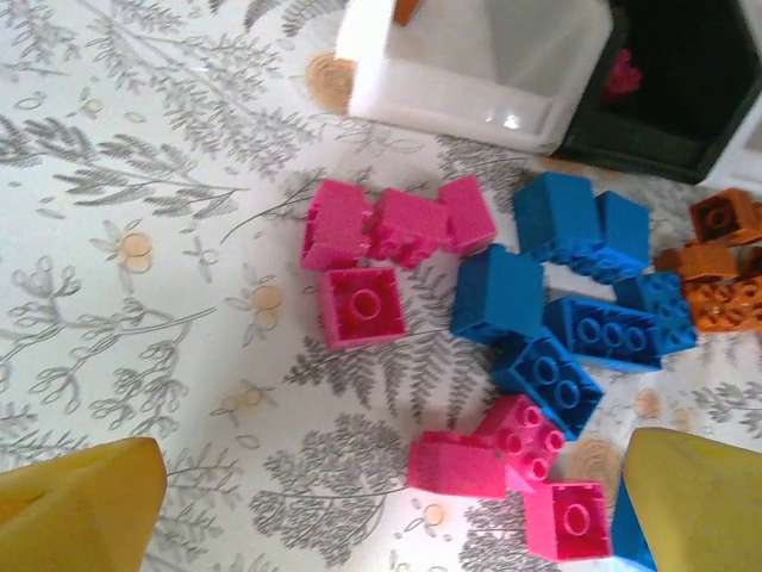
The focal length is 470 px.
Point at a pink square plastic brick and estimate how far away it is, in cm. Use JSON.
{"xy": [361, 306], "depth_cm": 20.3}
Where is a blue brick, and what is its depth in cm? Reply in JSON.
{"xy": [610, 336], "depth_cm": 25.3}
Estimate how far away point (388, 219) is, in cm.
20.3
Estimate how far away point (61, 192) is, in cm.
18.8
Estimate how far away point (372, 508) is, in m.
0.197
